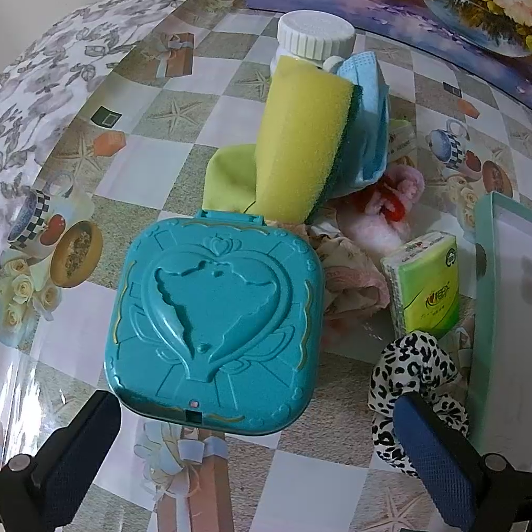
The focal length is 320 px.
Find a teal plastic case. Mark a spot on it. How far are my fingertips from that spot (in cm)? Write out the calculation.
Where the fingertips would meet: pixel (254, 385), depth ~ 13.1 cm
Teal plastic case: pixel (214, 340), depth ~ 11.0 cm
Forward = object depth - fingertip depth = 11.0 - 13.1 = -2.1 cm
Right of the fingertips ~ -1.4 cm
Down from the fingertips ~ -2.1 cm
Distance = sqrt(forward**2 + right**2 + down**2) = sqrt((-2.1)**2 + (-1.4)**2 + (-2.1)**2) = 3.3 cm
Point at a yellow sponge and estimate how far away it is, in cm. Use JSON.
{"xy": [307, 107], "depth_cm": 10.9}
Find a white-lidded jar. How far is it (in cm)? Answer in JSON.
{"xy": [322, 39], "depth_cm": 14.1}
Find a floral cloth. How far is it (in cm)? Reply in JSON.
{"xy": [33, 86], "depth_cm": 28.0}
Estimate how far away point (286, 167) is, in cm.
12.6
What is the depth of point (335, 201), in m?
0.18
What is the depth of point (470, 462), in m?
0.06
